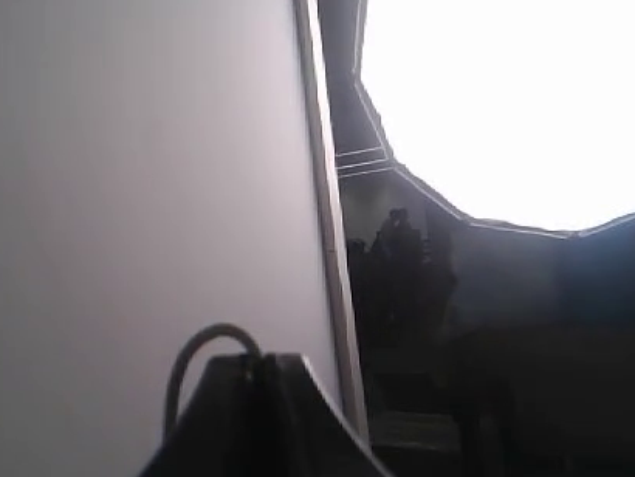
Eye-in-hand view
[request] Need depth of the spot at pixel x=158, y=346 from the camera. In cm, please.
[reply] 93.7 cm
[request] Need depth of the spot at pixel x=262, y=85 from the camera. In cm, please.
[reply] 129.1 cm
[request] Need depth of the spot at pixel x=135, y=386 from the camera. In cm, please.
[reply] 88.8 cm
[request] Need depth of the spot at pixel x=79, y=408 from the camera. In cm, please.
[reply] 79.6 cm
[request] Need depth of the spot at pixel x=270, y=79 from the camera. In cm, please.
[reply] 131.7 cm
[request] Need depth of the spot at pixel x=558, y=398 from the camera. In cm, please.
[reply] 288.1 cm
